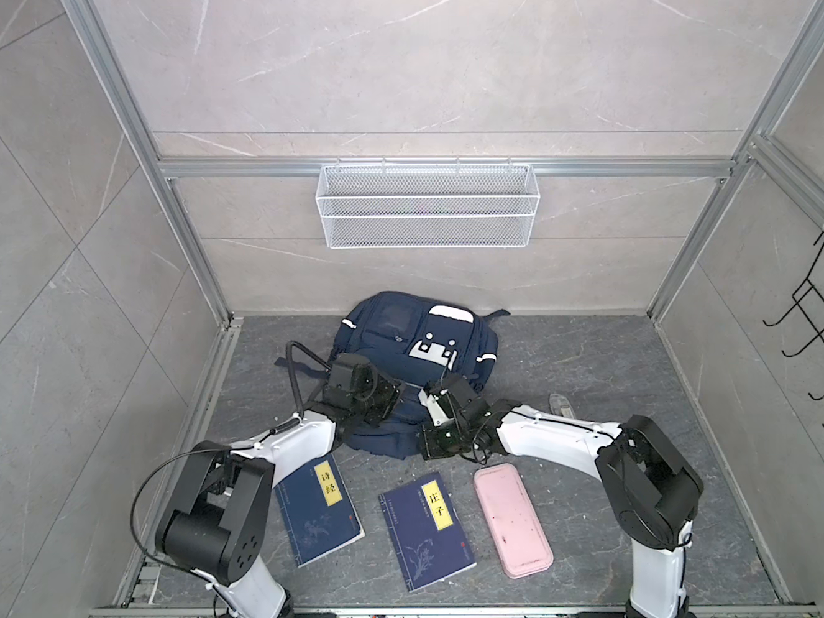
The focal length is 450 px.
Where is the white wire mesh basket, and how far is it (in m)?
(450, 211), 0.901 m
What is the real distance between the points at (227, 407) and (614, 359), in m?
0.949
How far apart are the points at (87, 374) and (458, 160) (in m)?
0.787
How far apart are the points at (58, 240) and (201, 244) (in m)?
0.402
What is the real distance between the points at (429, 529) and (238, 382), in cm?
57.8
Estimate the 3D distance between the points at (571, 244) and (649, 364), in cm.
35.8
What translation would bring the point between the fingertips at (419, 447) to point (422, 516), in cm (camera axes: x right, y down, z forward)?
0.6, 12.0, -5.6
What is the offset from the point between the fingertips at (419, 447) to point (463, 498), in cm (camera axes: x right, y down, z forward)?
8.8, 9.7, -2.0
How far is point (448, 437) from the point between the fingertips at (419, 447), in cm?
14.2
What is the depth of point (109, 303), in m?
0.820
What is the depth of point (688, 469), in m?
0.530
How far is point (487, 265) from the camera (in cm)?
116.1
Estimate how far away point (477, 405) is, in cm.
75.2
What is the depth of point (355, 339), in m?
1.117
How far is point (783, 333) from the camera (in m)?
0.859
